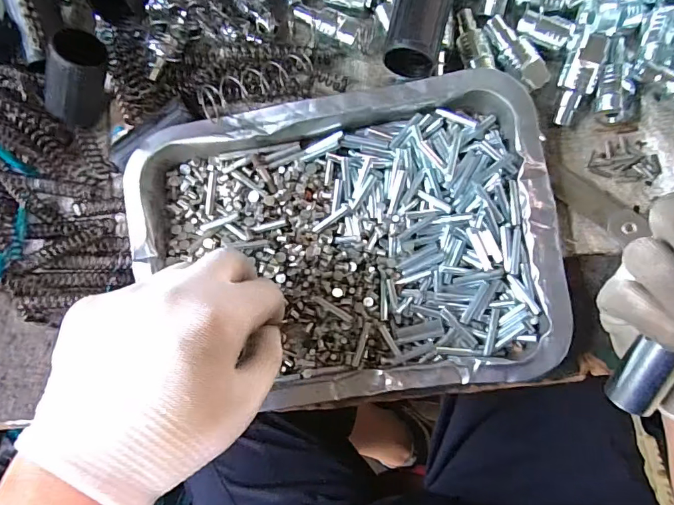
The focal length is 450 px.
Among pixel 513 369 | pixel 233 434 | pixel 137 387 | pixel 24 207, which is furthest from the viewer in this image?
pixel 24 207

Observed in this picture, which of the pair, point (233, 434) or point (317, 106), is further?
point (317, 106)

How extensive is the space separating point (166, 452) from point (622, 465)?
1.202 ft

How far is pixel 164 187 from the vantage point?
1.005 feet

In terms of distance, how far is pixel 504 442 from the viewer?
387mm

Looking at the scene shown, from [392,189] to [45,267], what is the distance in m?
0.259

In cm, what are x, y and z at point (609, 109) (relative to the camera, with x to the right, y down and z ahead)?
(16.3, -8.5, 26.5)

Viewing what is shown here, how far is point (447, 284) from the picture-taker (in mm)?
269

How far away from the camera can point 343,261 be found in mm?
288

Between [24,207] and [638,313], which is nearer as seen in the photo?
[638,313]

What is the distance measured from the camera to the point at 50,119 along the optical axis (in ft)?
1.079

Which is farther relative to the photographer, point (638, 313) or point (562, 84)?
point (562, 84)

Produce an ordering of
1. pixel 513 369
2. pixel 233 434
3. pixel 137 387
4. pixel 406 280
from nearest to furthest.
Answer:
pixel 137 387, pixel 233 434, pixel 513 369, pixel 406 280

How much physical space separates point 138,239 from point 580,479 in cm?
38.7

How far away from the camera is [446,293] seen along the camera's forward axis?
10.53 inches

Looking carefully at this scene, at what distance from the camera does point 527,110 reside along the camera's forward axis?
26.1 cm

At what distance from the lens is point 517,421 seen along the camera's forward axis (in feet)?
1.235

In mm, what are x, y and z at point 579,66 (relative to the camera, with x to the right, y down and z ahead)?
(146, -112, 267)

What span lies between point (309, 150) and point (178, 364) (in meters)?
0.162

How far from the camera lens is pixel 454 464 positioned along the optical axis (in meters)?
0.427

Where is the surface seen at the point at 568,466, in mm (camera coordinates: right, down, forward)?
(191, 176, 359)

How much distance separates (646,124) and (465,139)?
0.367 ft

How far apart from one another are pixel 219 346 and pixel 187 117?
0.169 metres
